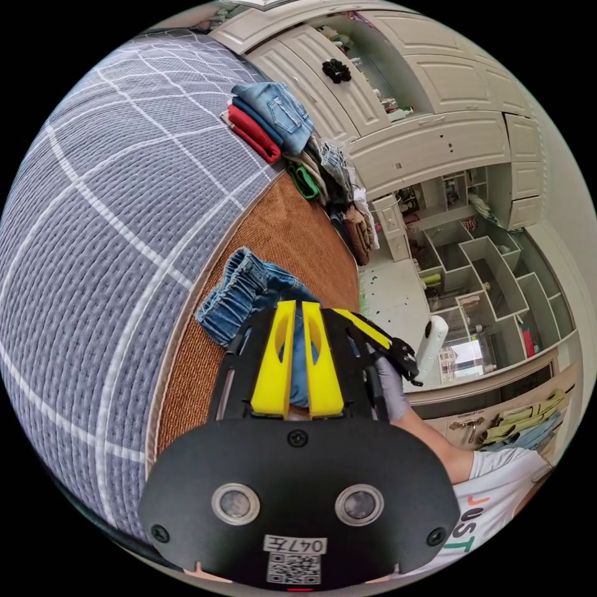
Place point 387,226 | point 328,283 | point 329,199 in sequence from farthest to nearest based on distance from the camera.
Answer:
1. point 387,226
2. point 329,199
3. point 328,283

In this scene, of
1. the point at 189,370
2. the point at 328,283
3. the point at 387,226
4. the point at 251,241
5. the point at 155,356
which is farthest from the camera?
the point at 387,226

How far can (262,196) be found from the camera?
45.5cm

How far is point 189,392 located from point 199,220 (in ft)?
0.930

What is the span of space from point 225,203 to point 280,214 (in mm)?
218

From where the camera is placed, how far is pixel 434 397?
1482mm

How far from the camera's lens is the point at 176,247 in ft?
0.731

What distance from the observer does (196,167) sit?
27.3 centimetres

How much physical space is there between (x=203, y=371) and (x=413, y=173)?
7.182 feet

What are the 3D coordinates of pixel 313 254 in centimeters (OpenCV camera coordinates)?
(5.3, -18.9, 65.5)

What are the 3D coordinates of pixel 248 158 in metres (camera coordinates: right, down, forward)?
(-0.167, -0.470, 0.438)

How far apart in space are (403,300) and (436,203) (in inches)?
77.46

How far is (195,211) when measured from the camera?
26.0 centimetres

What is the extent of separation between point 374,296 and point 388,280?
0.345m

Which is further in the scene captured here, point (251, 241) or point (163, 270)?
point (251, 241)

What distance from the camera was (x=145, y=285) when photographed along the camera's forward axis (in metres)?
0.175

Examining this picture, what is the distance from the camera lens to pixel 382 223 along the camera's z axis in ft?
5.952

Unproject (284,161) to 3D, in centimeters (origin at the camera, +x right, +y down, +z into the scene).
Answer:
(-6.8, -63.1, 62.8)

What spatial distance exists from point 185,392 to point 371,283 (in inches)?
106.52

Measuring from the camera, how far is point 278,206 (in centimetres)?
52.0

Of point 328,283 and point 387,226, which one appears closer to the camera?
point 328,283

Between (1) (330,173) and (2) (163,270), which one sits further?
(1) (330,173)

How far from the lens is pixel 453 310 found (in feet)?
5.810
